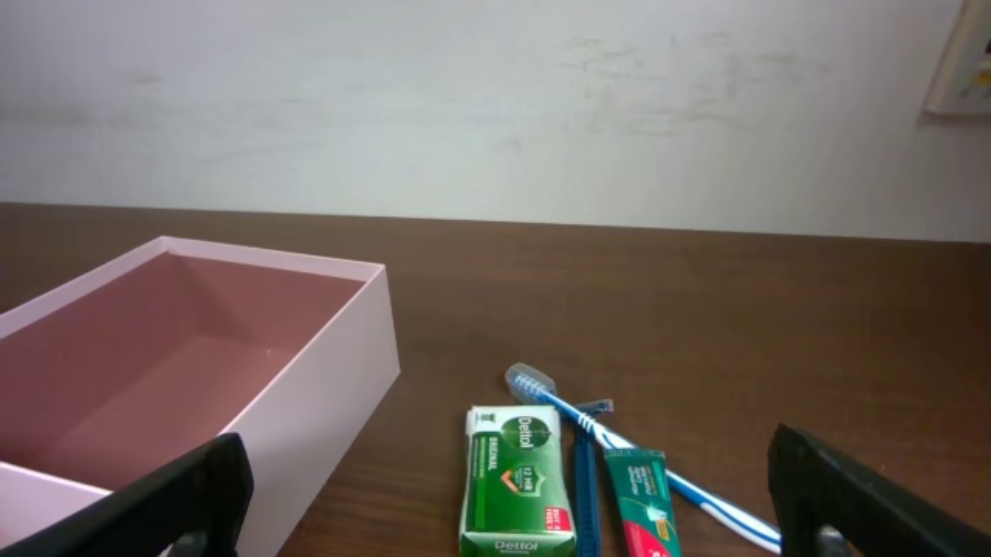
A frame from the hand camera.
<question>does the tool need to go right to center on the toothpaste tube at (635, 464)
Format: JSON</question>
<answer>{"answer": true}</answer>
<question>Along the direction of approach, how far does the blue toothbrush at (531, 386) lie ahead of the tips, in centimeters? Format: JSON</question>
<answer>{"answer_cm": 20.2}</answer>
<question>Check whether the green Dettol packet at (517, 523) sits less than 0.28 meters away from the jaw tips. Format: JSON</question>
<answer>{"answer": true}</answer>
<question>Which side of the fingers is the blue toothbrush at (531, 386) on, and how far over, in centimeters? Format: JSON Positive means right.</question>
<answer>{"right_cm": 2.6}</answer>
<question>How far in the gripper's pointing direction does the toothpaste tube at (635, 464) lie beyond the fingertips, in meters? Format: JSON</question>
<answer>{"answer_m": 0.140}</answer>
